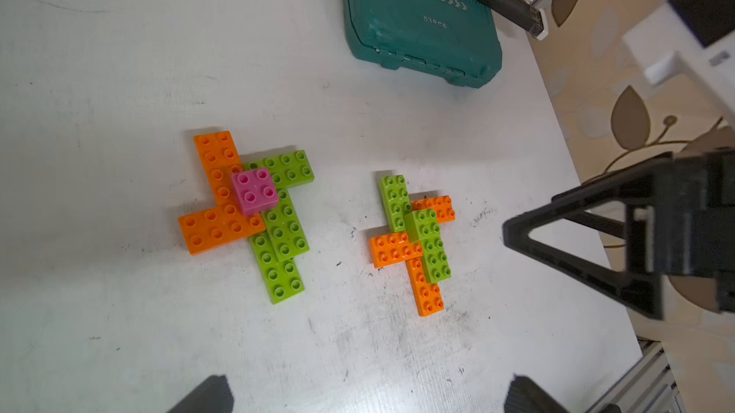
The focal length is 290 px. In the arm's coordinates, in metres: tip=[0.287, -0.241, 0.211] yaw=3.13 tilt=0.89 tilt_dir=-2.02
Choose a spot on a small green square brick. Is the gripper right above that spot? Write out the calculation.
Small green square brick: pixel (280, 275)
Where the gripper would land: (270, 351)
Error right in the image: about 0.002 m
Error up in the image: about 0.063 m
Image right, in the arm's axes = (cos(yaw), sin(yaw)) = (cos(3.13), sin(3.13)) = (-1.000, 0.012)
Image up, in the arm's axes = (-sin(yaw), cos(yaw)) = (-0.012, -1.000)
Move = error right * image right + error up * image up = 0.002 * (-1.000, 0.012) + 0.063 * (-0.012, -1.000) = (-0.003, -0.063) m
New position = tip + move = (0.287, -0.241) + (-0.003, -0.063) = (0.284, -0.304) m
Distance to move = sqrt((-0.003)^2 + (-0.063)^2) = 0.063 m
Lined up (within 0.02 m)? 0.063 >= 0.02, so no
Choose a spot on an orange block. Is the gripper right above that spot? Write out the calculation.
Orange block: pixel (391, 248)
Where the gripper would land: (270, 351)
Error right in the image: about 0.117 m
Error up in the image: about 0.097 m
Image right, in the arm's axes = (cos(yaw), sin(yaw)) = (cos(3.13), sin(3.13)) = (-1.000, 0.012)
Image up, in the arm's axes = (-sin(yaw), cos(yaw)) = (-0.012, -1.000)
Move = error right * image right + error up * image up = 0.117 * (-1.000, 0.012) + 0.097 * (-0.012, -1.000) = (-0.118, -0.096) m
New position = tip + move = (0.287, -0.241) + (-0.118, -0.096) = (0.169, -0.337) m
Distance to move = sqrt((-0.118)^2 + (-0.096)^2) = 0.152 m
Lined up (within 0.02 m)? 0.152 >= 0.02, so no
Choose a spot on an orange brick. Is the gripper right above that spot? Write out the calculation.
Orange brick: pixel (426, 292)
Where the gripper would land: (270, 351)
Error right in the image: about 0.166 m
Error up in the image: about 0.055 m
Image right, in the arm's axes = (cos(yaw), sin(yaw)) = (cos(3.13), sin(3.13)) = (-1.000, 0.012)
Image up, in the arm's axes = (-sin(yaw), cos(yaw)) = (-0.012, -1.000)
Move = error right * image right + error up * image up = 0.166 * (-1.000, 0.012) + 0.055 * (-0.012, -1.000) = (-0.167, -0.053) m
New position = tip + move = (0.287, -0.241) + (-0.167, -0.053) = (0.120, -0.294) m
Distance to move = sqrt((-0.167)^2 + (-0.053)^2) = 0.175 m
Lined up (within 0.02 m)? 0.175 >= 0.02, so no
